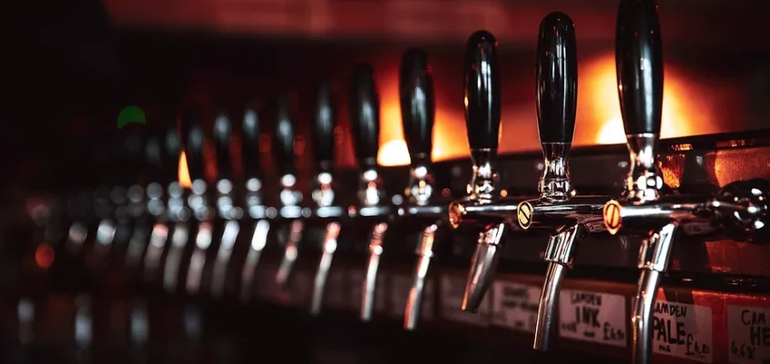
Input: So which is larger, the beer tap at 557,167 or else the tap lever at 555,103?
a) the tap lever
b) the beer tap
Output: b
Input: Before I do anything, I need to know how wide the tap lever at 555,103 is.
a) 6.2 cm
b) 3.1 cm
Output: b
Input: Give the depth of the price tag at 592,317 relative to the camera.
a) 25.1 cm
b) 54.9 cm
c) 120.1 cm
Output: c
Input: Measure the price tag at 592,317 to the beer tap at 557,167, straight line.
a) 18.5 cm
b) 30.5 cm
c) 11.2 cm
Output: a
